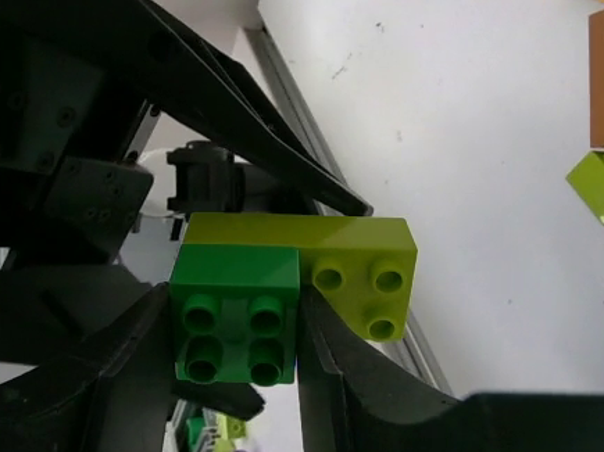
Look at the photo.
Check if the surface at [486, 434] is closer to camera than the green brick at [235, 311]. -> yes
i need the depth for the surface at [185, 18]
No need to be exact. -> Depth: 75 centimeters.
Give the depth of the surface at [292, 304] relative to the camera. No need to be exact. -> 13 centimeters, roughly.
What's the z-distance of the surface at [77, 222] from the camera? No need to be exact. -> I'd estimate 17 centimeters.
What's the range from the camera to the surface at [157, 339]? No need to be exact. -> It's roughly 11 centimeters from the lens.
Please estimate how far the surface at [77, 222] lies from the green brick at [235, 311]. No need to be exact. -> They're about 7 centimeters apart.
